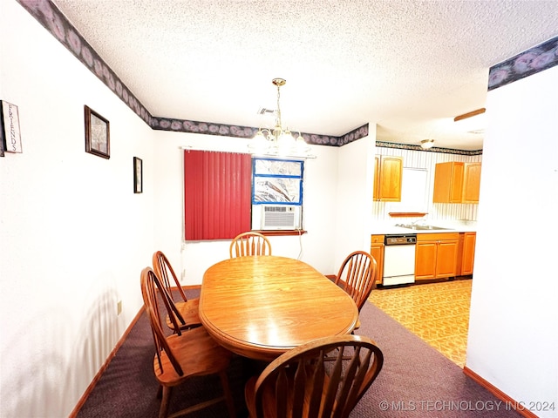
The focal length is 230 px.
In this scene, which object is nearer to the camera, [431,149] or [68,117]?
[68,117]

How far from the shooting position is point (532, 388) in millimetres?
1409

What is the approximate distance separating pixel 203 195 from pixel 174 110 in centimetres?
110

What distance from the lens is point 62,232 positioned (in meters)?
1.27

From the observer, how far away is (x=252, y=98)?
2.31m

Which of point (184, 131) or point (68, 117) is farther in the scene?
point (184, 131)

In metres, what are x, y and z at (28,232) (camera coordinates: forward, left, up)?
(1.04, 1.13, -0.10)

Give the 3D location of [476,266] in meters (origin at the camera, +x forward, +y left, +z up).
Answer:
(1.76, -1.52, -0.44)

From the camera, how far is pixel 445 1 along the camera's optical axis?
110 centimetres

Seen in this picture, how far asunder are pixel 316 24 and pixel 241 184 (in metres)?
2.24

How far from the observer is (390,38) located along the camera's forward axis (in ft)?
4.54

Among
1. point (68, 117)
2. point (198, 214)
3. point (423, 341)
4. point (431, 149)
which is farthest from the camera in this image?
point (431, 149)

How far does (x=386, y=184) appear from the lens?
361 centimetres

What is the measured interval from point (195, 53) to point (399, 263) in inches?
138

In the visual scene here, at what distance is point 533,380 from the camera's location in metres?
1.41

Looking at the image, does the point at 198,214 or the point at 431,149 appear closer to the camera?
the point at 198,214

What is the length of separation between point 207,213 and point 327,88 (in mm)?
2161

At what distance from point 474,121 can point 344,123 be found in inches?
58.2

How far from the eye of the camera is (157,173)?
10.0ft

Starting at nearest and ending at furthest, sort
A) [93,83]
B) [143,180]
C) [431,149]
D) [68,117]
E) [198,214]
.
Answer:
[68,117]
[93,83]
[143,180]
[198,214]
[431,149]

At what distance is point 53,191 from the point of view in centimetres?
119

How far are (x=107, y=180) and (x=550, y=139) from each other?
2987mm

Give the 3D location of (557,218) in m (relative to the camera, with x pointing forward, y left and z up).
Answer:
(1.32, -1.60, -0.05)
